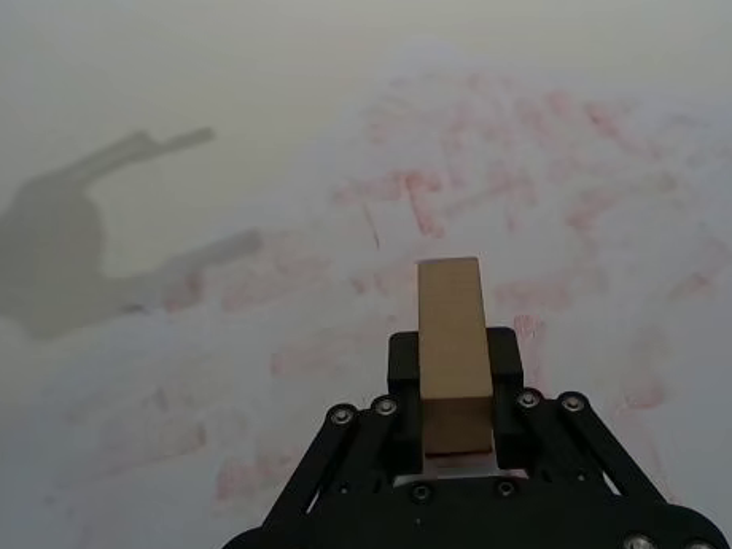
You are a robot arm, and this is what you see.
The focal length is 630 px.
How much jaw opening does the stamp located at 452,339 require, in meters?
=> 0.018 meters
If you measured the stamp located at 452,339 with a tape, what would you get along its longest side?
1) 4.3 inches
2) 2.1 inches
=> 2)
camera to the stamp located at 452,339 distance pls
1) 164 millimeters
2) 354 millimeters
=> 1)
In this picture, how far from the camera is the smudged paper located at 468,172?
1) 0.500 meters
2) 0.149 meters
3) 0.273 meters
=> 3)
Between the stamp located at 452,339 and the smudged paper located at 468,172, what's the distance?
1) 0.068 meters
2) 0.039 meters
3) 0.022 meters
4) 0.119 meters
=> 4)
